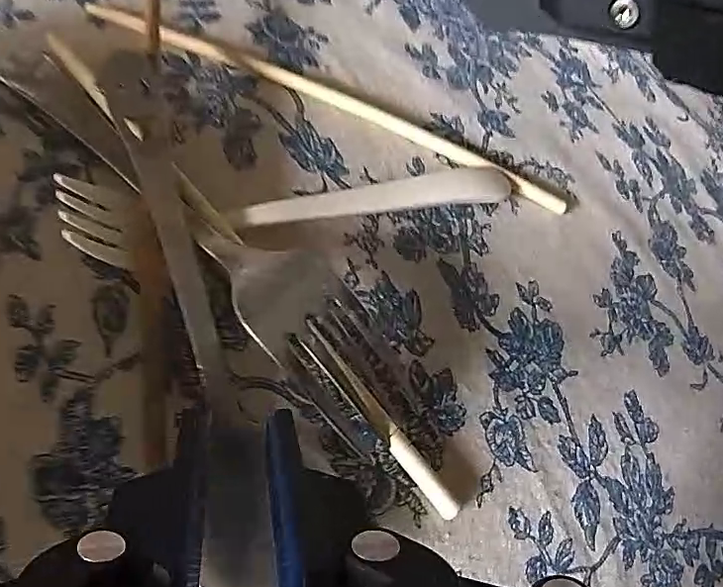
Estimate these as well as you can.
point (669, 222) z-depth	24.2cm.
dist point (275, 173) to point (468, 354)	8.1cm.
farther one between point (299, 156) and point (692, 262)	Point (692, 262).
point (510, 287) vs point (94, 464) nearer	Point (94, 464).
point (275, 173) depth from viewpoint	18.6cm.
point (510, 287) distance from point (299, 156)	8.0cm.
